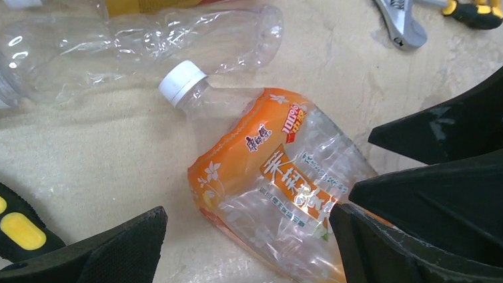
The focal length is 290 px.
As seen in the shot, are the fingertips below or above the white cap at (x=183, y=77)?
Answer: The fingertips appear below the white cap at (x=183, y=77) in the shot.
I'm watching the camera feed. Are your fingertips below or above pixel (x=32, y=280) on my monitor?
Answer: The fingertips appear above pixel (x=32, y=280) in the image.
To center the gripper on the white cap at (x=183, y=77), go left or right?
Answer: Going by the photo, left.
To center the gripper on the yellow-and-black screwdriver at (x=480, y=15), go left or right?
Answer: Going by the photo, right.
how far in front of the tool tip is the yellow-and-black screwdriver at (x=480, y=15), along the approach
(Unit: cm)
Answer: About 32.5 centimetres along the axis.
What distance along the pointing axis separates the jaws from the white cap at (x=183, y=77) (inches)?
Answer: Around 3.1 inches to go.
